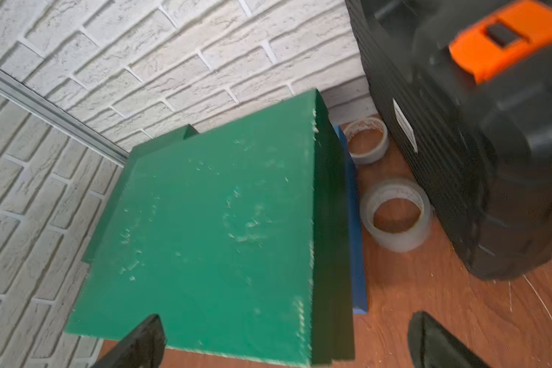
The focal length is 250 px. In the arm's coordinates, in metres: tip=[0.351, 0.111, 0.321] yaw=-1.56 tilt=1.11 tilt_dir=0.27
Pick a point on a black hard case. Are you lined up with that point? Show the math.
Black hard case: at (531, 142)
Where the gripper would land, going straight down: (402, 355)
Offset right in the picture ~ 0.111 m
Offset up in the picture ~ 0.074 m
Picture right, in the arm's axes = (cos(yaw), sin(yaw)) = (cos(-1.56), sin(-1.56)) = (0.011, -1.000)
Picture up, in the arm's axes = (-sin(yaw), cos(yaw)) = (1.000, 0.011)
Move = offset right * picture right + offset up * picture up = 0.111 * (0.011, -1.000) + 0.074 * (1.000, 0.011) = (0.075, -0.110) m
New position = tip + move = (0.351, 0.111) + (0.075, -0.110) = (0.426, 0.001) m
Distance to move = sqrt(0.075**2 + (-0.110)**2) = 0.133 m
Lined up (within 0.02 m)? 0.133 >= 0.02, so no
